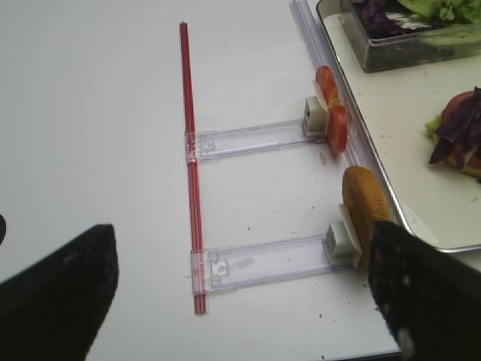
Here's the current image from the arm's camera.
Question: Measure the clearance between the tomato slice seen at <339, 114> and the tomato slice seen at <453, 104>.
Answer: approximately 98 mm

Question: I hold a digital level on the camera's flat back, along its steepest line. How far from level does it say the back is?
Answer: approximately 31 degrees

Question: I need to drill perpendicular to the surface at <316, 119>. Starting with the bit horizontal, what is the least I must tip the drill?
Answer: approximately 2 degrees

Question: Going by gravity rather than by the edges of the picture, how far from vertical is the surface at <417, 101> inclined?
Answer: approximately 89 degrees

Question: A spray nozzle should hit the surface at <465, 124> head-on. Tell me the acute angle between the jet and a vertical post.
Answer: approximately 22 degrees

